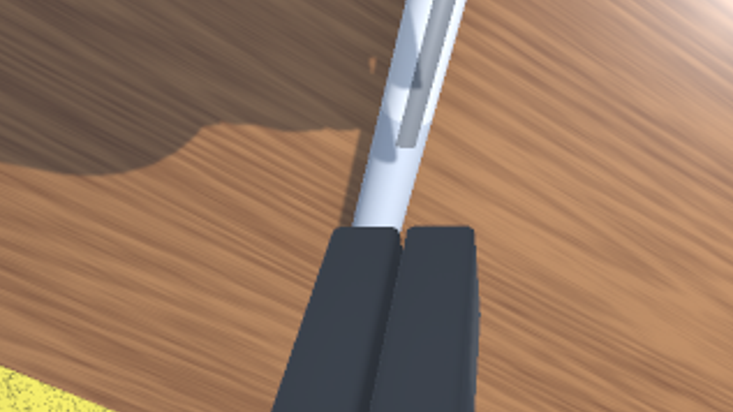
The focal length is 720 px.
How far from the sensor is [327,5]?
160 mm

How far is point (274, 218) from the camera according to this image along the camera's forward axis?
196 millimetres

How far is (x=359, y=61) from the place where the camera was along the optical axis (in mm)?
166

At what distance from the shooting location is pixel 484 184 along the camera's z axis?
0.585ft

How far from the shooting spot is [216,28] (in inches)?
6.60

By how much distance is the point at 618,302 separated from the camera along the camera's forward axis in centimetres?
19.3
